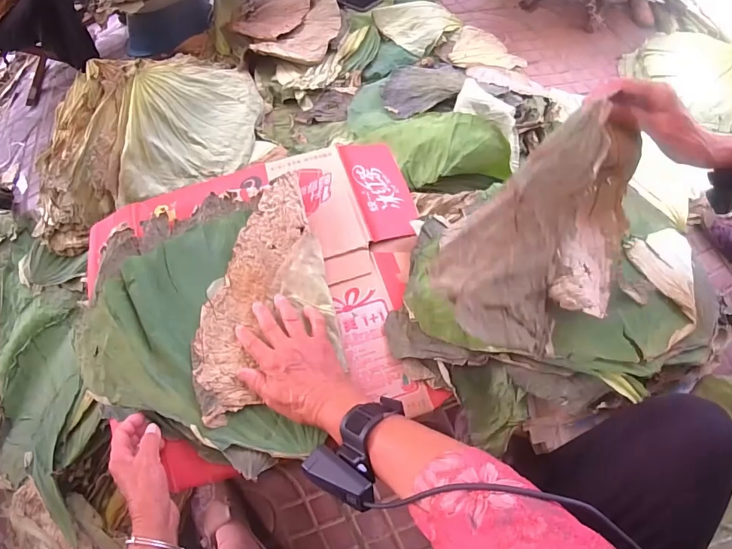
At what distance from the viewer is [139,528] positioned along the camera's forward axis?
33.7 cm

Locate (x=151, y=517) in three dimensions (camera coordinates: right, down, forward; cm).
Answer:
(-20.7, 21.2, 34.7)

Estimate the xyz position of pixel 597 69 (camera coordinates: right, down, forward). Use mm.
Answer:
(615, -590, 1078)

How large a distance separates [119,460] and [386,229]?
0.418m

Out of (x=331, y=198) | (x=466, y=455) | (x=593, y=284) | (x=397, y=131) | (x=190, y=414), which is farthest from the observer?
(x=397, y=131)

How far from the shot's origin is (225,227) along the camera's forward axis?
56.9 centimetres

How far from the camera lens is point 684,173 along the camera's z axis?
831 millimetres

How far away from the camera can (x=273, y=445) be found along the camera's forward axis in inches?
17.38

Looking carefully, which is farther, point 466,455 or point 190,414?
point 190,414

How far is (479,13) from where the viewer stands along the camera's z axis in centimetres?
123.6

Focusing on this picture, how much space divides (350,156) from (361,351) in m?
0.290

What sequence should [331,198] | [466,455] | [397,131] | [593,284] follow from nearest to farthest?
1. [466,455]
2. [593,284]
3. [331,198]
4. [397,131]

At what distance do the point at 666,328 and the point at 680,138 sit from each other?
0.723 feet

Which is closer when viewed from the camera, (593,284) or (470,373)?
(593,284)

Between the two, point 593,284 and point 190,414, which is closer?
point 593,284

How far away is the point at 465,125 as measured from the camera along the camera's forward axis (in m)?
0.735

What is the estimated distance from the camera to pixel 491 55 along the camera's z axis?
104.8cm

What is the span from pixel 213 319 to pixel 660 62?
1210mm

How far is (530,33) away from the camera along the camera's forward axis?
1.173 m

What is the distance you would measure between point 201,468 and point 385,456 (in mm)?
218

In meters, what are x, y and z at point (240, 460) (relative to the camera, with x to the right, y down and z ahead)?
(-0.133, 0.183, 0.429)

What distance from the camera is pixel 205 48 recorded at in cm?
118.2

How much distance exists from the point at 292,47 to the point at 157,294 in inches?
30.48
